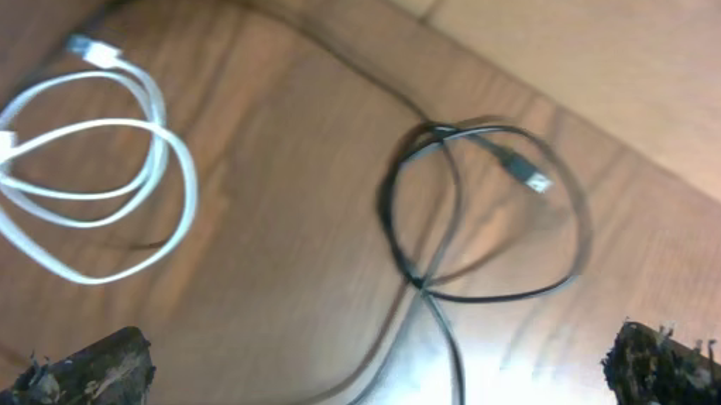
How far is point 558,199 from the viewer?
13.74 inches

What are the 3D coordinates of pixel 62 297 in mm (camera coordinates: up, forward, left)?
(-61, 296, 191)

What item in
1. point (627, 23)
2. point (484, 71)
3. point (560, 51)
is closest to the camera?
point (627, 23)

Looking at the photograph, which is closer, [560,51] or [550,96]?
[560,51]

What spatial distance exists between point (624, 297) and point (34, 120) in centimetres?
44.1

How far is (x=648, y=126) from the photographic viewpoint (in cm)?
31.4

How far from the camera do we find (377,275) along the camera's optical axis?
326mm

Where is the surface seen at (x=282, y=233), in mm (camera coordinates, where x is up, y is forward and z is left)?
(-22, 318, 53)

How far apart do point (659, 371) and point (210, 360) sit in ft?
0.936

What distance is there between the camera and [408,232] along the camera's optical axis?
33.0 cm

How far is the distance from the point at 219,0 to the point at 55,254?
200mm

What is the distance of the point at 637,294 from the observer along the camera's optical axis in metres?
0.356

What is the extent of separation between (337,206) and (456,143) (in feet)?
0.328

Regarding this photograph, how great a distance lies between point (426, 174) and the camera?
33.4cm

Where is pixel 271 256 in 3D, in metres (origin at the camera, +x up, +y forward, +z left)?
(-0.037, 0.316, 0.061)

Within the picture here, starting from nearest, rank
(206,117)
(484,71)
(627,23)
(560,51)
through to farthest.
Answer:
(627,23), (560,51), (206,117), (484,71)

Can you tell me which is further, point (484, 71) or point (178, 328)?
point (484, 71)

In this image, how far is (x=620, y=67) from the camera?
0.272 m

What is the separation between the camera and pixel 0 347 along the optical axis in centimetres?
28.9

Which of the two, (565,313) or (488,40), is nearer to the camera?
(488,40)

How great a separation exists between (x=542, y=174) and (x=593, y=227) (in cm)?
6.0

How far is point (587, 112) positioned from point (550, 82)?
4.2 cm

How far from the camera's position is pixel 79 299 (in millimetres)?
297
